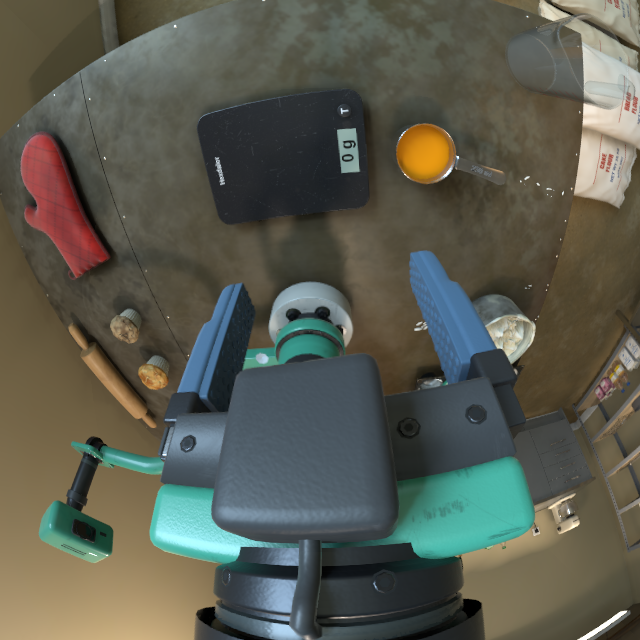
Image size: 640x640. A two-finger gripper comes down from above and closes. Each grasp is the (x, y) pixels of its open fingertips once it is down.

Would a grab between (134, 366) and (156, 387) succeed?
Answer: No

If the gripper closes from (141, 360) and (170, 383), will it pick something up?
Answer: Yes

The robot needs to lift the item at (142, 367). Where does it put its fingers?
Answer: [[138, 363], [172, 379]]

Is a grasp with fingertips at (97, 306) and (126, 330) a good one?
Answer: No

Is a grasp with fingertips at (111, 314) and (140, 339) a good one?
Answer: Yes

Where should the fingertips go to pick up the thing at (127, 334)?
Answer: [[112, 311], [144, 336]]

